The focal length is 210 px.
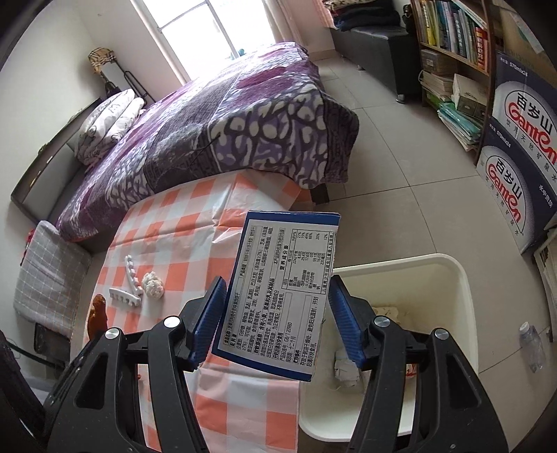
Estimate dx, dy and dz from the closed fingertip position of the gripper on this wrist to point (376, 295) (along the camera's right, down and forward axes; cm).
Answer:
(15.6, 7.1, 17.6)

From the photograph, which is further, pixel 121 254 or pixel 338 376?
pixel 121 254

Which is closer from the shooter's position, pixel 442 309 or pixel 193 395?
pixel 193 395

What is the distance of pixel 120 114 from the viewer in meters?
1.27

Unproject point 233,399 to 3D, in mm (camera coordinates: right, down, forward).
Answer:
(-59, 224, 208)

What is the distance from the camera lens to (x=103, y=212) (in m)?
0.69

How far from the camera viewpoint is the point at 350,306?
0.09m

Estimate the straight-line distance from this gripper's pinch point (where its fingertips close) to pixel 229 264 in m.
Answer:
0.22

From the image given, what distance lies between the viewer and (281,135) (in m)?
0.44

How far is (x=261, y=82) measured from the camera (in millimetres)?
553

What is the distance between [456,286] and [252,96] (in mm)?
613

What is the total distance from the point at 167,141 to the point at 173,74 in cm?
224.8

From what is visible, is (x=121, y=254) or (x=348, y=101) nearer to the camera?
(x=121, y=254)

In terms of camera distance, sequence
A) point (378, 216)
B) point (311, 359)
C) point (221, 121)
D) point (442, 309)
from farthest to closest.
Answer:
point (378, 216), point (221, 121), point (442, 309), point (311, 359)

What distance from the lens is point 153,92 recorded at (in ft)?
6.47

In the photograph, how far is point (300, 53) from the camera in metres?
0.77

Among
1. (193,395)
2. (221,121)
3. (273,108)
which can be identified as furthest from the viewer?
(221,121)

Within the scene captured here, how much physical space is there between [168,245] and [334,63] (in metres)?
2.12

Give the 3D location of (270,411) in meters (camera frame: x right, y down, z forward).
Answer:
(-0.010, 0.220, 0.187)

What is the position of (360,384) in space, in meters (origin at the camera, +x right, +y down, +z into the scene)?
(0.170, 0.326, 0.335)

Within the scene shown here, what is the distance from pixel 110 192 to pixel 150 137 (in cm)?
26.4

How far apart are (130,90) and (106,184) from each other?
4.875 ft

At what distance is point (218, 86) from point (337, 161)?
630mm

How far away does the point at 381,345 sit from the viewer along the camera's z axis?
0.06 metres

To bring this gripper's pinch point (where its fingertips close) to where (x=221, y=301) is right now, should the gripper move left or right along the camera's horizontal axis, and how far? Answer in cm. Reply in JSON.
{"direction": "left", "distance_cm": 3.1}

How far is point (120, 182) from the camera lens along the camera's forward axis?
0.60 m

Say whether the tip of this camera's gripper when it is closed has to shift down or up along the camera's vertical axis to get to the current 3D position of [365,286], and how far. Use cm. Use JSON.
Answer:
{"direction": "down", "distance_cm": 4.7}
